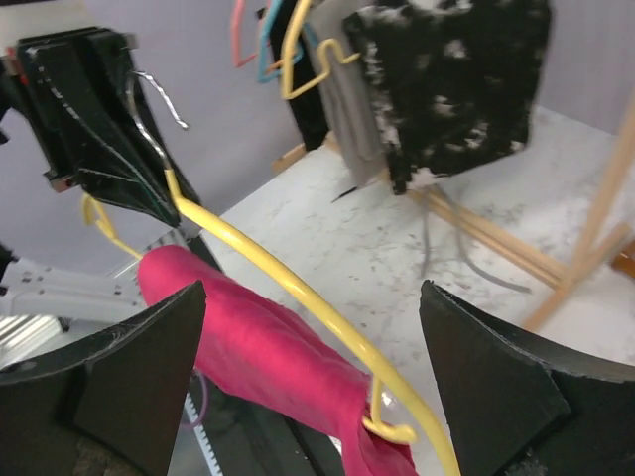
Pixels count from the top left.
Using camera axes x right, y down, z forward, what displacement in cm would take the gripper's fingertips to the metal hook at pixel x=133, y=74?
(-11.5, -12.6, 9.7)
